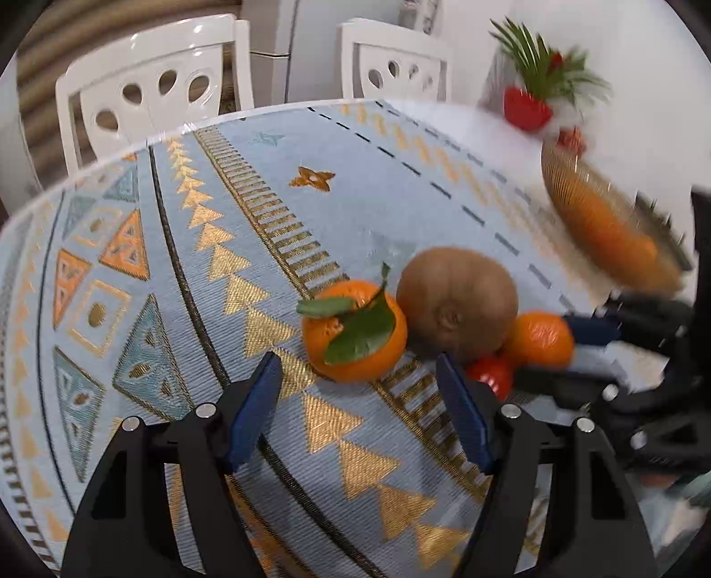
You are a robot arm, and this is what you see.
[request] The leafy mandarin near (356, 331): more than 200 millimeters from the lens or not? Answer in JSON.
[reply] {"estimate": false}
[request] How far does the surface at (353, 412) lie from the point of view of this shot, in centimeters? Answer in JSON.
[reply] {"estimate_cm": 11.8}
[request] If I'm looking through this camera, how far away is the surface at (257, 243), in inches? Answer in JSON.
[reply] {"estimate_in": 6.7}
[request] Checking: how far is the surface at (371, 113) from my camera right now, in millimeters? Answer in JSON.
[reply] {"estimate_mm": 365}
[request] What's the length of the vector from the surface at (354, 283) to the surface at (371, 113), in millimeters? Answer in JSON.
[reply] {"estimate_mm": 360}
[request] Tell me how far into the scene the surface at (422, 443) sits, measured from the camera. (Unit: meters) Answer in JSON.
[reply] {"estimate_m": 0.113}
